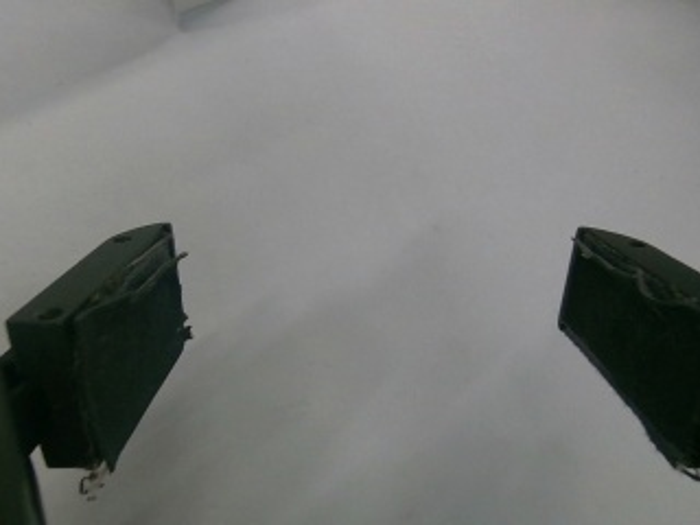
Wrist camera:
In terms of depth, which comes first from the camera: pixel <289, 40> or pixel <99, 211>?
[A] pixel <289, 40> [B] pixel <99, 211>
[B] pixel <99, 211>
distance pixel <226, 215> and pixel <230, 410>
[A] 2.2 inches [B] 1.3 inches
[A] 2.2 inches
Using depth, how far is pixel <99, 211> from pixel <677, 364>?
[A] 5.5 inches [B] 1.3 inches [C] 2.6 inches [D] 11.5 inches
[A] 5.5 inches
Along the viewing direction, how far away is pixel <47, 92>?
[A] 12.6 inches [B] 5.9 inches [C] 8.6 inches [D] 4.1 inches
[B] 5.9 inches
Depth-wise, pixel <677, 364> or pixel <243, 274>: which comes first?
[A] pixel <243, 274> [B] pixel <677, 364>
[B] pixel <677, 364>
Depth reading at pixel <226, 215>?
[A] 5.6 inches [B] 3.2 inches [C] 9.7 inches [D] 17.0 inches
[A] 5.6 inches
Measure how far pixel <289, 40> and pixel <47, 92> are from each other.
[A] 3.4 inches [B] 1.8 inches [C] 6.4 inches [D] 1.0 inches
[A] 3.4 inches
